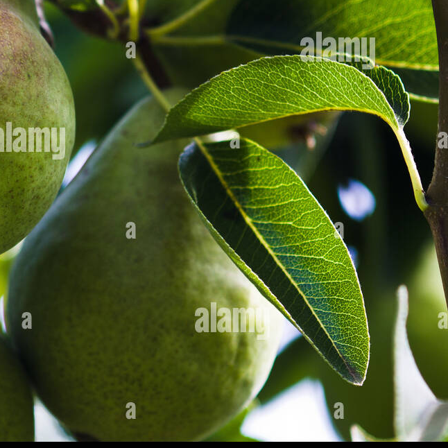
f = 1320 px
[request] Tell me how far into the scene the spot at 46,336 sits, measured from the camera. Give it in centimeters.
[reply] 39.9 cm
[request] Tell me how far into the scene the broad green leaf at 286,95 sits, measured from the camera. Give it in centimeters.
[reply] 33.5 cm
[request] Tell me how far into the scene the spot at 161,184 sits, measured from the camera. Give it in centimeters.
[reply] 40.4 cm
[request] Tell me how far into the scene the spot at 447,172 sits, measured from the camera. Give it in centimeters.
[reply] 31.2 cm
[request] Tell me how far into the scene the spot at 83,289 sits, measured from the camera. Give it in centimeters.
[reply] 39.1 cm
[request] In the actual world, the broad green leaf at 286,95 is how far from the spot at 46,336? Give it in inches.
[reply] 4.4 in
